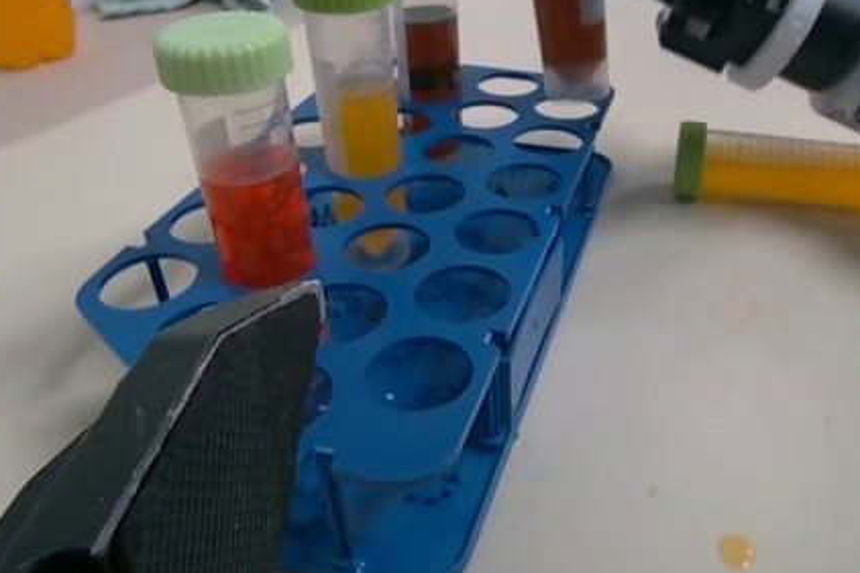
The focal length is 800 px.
Seen from the camera, does reaching the green-capped yellow tube at pixel (724, 166) from its left put the hand between the green cap at pixel (208, 54) and the green-capped yellow tube at pixel (724, 166)?
=> yes
If this photo were printed on thin paper and viewed through the back against a light, would the green-capped yellow tube at pixel (724, 166) appear to the left or right of the green cap at pixel (208, 54)?
=> left
Which fits the blank to make this false, closer to or farther from: 'the green cap at pixel (208, 54) is ___ the camera than the green-capped yellow tube at pixel (724, 166)'?
=> farther from
